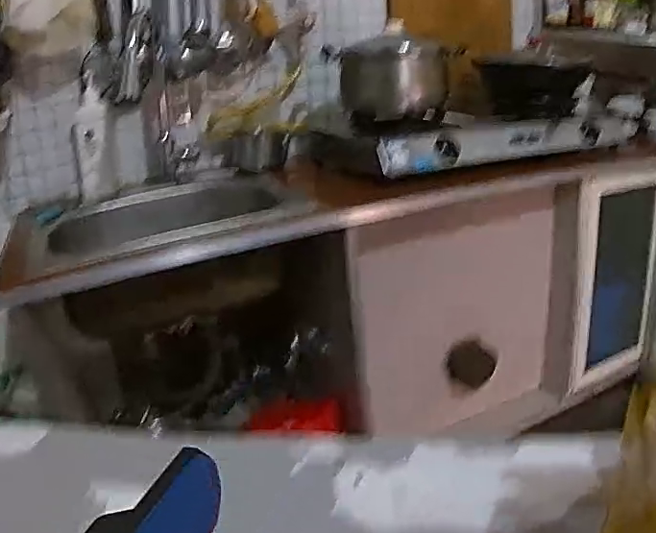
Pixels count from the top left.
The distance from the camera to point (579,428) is 56.3 in.
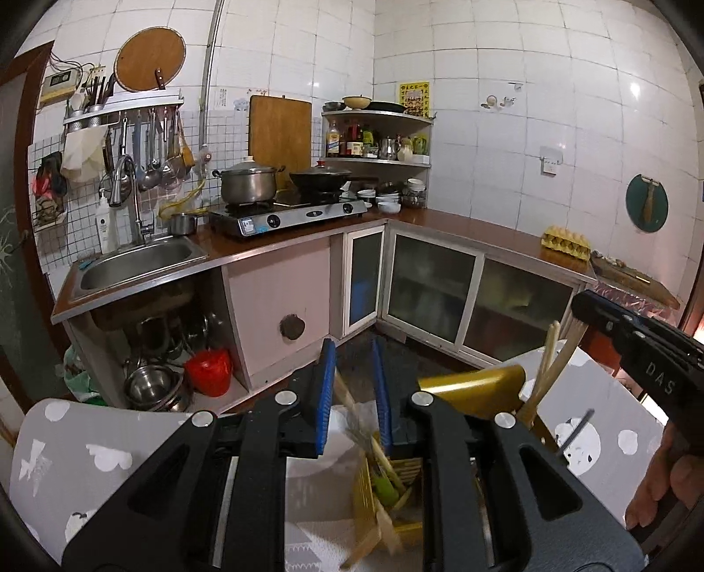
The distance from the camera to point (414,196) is 69.5 in.
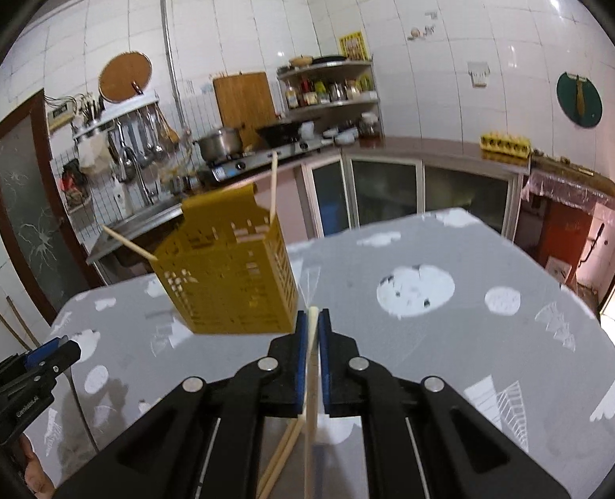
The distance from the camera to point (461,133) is 49.6 in.
